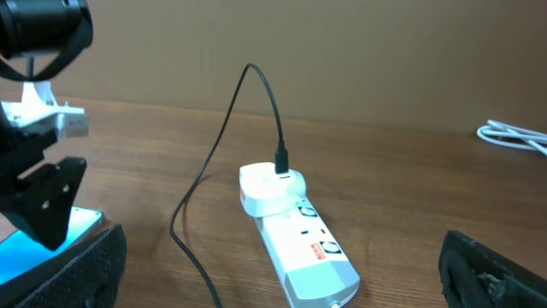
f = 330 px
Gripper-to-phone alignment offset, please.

Left: 25.2 cm, down: 16.5 cm

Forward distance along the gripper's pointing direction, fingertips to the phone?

15.3 cm

